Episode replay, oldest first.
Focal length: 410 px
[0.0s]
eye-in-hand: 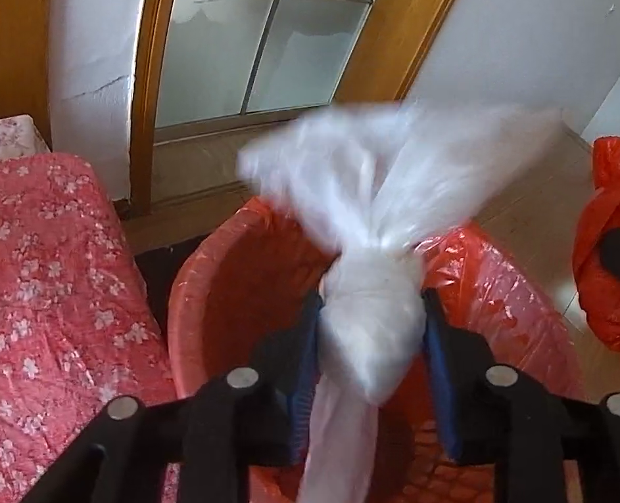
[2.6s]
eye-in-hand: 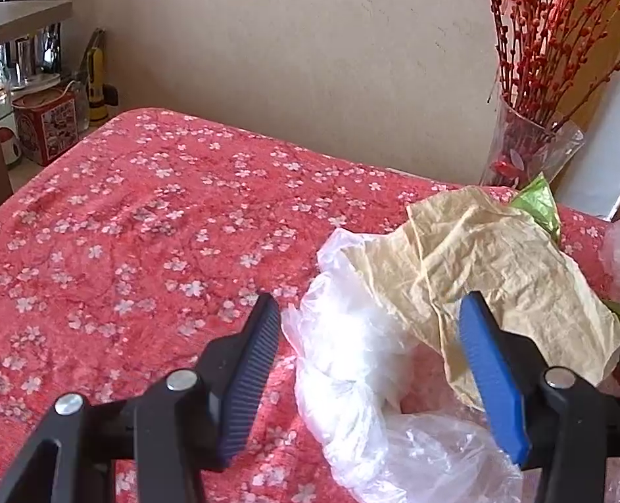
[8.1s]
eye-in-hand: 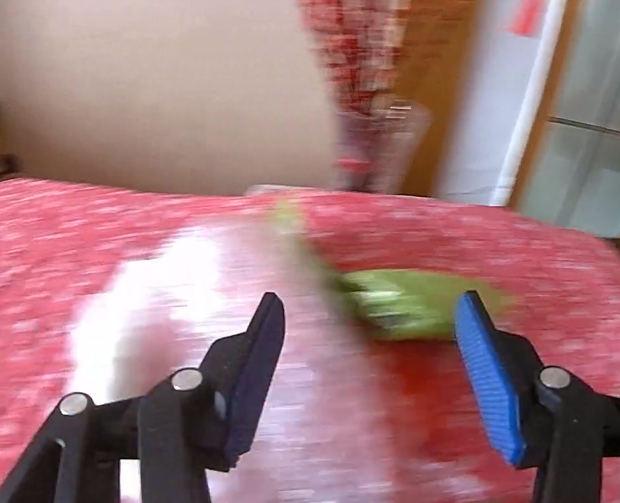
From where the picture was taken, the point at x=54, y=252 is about 286 mm away.
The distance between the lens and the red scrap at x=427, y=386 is 225 mm.
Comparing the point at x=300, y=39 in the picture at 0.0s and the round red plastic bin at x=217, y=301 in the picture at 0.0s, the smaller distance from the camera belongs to the round red plastic bin at x=217, y=301 in the picture at 0.0s.
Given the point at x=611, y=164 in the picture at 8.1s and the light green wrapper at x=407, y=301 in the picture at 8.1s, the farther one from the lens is the point at x=611, y=164 in the picture at 8.1s.
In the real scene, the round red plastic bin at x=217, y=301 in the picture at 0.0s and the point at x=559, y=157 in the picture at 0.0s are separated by 3141 mm, point to point.
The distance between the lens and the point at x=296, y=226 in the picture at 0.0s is 301 mm.
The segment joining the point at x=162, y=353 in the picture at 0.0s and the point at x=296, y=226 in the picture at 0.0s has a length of 141 mm.
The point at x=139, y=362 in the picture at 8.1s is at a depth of 183 mm.
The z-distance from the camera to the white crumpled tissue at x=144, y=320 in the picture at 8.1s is 201 mm.
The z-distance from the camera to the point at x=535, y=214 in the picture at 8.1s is 1398 mm.
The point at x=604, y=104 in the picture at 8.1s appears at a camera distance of 1090 mm.
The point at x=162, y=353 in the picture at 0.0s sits 202 mm from the camera.
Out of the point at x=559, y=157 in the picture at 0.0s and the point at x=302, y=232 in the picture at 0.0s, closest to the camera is the point at x=302, y=232 in the picture at 0.0s.
